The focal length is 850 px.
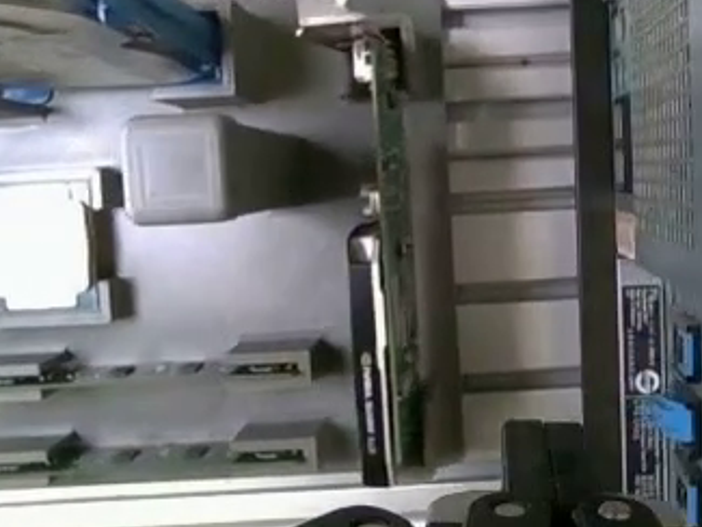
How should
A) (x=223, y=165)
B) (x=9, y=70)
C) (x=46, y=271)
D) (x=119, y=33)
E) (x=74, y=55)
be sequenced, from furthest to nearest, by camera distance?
(x=46, y=271)
(x=9, y=70)
(x=74, y=55)
(x=119, y=33)
(x=223, y=165)

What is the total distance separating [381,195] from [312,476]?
0.519 ft

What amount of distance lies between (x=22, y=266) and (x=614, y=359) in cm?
25.0

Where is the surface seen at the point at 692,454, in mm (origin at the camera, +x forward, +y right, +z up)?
(223, 93, -52)

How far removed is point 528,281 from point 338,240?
85 millimetres

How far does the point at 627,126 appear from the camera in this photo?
0.311m

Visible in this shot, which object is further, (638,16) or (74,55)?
(74,55)

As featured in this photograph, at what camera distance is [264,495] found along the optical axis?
0.394m

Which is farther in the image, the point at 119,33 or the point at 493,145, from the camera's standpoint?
the point at 493,145

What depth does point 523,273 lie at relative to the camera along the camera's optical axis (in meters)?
0.370

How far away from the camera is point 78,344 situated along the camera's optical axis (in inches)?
15.37

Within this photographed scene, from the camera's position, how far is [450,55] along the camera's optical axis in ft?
1.202

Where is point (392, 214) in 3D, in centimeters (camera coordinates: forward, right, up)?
(30.3, 1.5, 1.7)

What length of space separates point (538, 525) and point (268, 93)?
287 millimetres

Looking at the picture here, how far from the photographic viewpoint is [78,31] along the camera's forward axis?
0.872 ft

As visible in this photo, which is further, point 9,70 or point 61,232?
point 61,232

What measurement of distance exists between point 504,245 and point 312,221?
0.084m

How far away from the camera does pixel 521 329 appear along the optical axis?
372mm

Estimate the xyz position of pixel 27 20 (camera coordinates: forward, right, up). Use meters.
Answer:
(0.250, -0.090, 0.069)

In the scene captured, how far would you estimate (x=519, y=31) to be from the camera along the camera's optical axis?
0.361m

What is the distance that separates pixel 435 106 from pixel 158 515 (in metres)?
0.220

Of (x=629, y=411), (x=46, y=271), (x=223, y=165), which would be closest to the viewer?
(x=223, y=165)

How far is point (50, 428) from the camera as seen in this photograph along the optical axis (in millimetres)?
396
